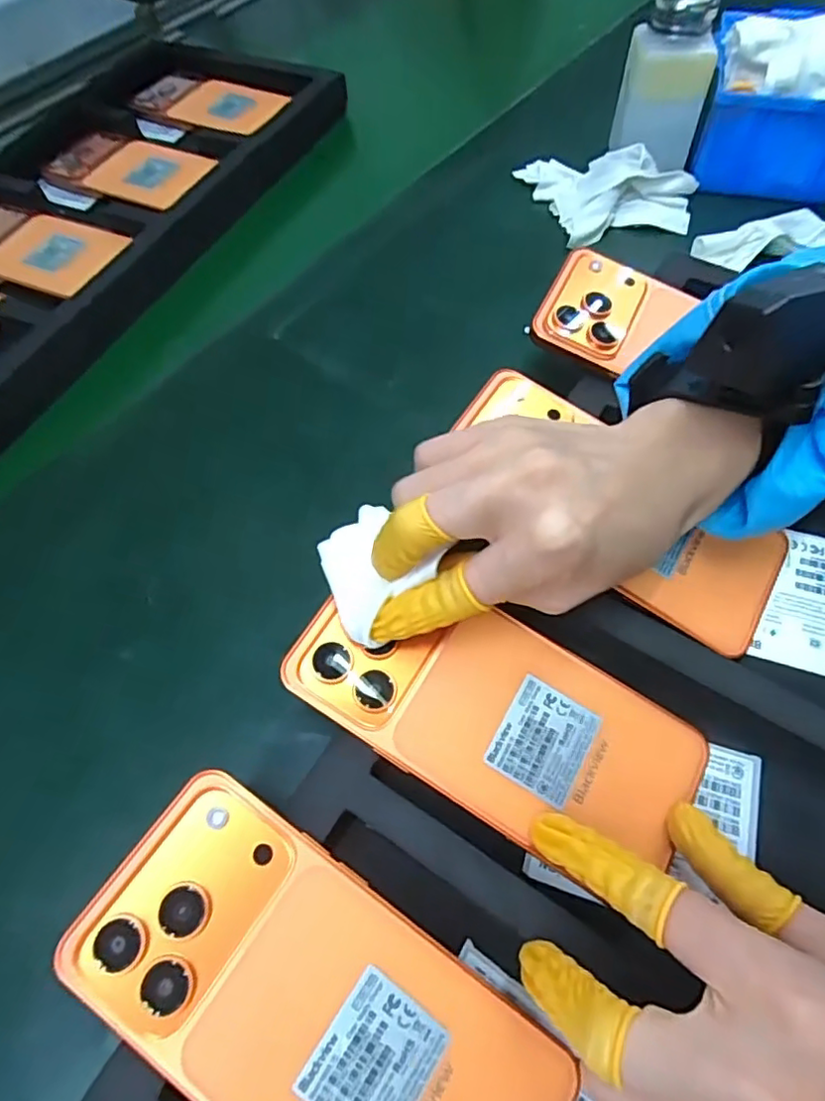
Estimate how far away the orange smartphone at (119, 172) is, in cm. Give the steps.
Edges: (43, 175), (216, 161)
Real span across the line of sight ≈ 14.4 cm
Span in pixels = √((216 − 43)² + (175 − 161)²) = 174 px
Focal length ≈ 600 px
Depth = focal length × real span / span in pixels = 600 × 14.4 / 174 = 49.7 cm
